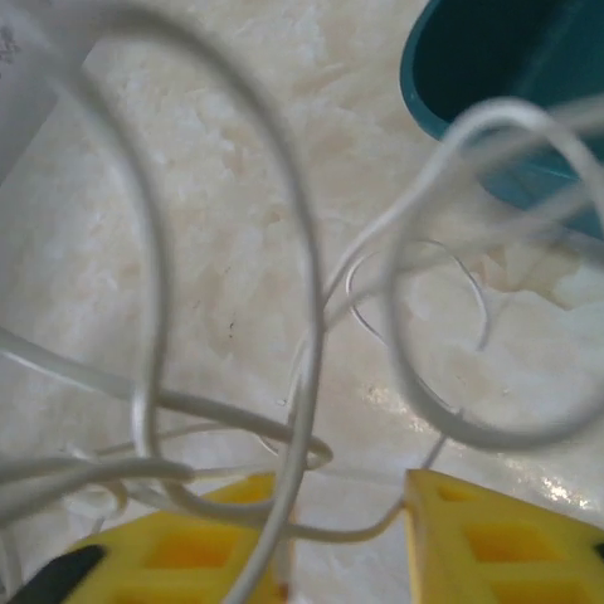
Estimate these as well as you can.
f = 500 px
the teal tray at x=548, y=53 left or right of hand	right
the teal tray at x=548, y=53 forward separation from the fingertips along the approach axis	191 millimetres
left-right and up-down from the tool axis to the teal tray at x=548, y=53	94 millimetres right; 80 millimetres up
